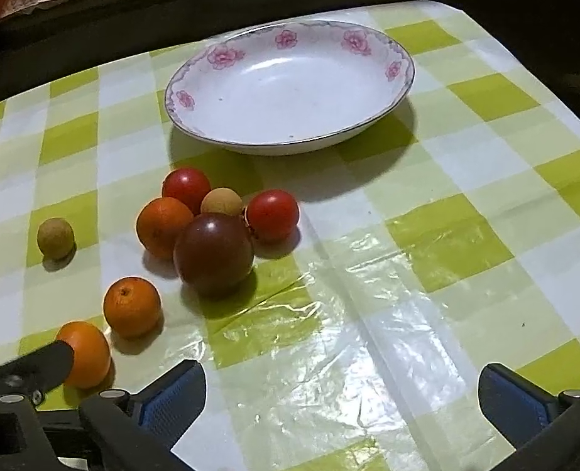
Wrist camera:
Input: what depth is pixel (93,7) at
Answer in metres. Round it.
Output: 0.43 m
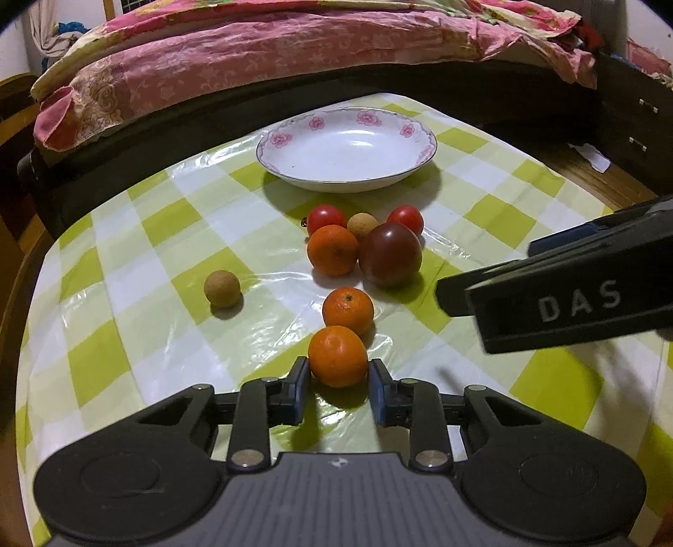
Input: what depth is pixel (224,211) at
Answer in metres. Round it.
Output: 0.28 m
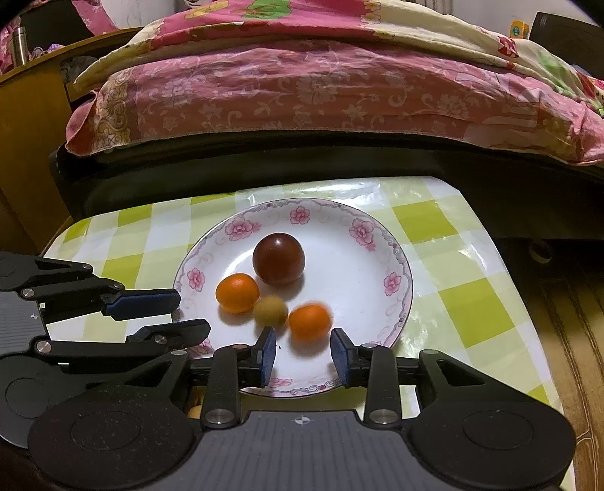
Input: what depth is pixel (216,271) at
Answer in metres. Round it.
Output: 0.24 m
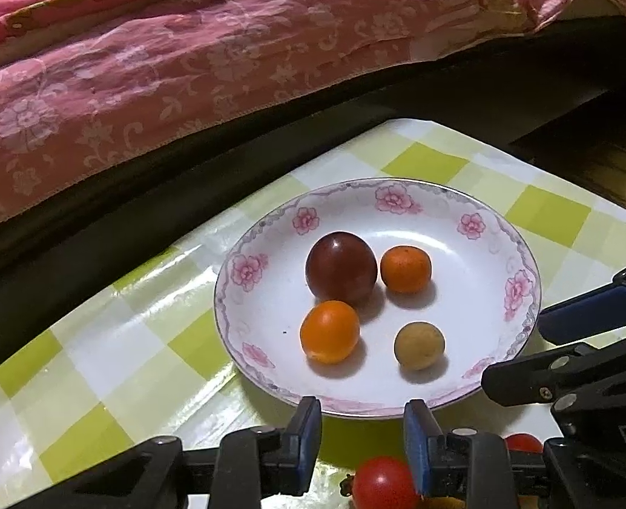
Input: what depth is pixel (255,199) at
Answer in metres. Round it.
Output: 0.36 m
